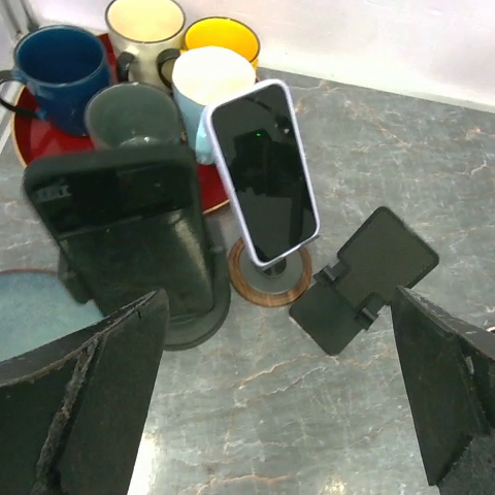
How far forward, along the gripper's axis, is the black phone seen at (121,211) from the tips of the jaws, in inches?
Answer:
2.2in ahead.
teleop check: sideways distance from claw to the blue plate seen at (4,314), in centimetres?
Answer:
It's 25.9cm left.
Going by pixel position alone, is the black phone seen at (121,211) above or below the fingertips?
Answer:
In the picture, the black phone seen at (121,211) is above the fingertips.
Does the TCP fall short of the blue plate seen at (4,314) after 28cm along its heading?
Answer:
nope
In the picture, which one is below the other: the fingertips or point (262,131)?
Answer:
The fingertips appear below point (262,131) in the picture.
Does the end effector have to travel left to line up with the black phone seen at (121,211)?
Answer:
yep
